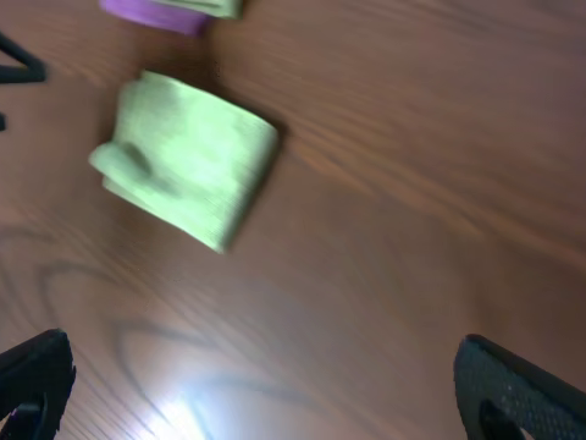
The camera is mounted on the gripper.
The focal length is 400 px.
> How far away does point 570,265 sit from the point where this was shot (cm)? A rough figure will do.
31 centimetres
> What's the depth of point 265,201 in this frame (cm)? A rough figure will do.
37 centimetres
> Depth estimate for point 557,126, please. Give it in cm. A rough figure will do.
35 centimetres
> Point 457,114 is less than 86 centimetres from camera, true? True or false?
True
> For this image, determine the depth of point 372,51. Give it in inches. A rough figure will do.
16 inches
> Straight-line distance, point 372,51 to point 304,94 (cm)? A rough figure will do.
8 centimetres
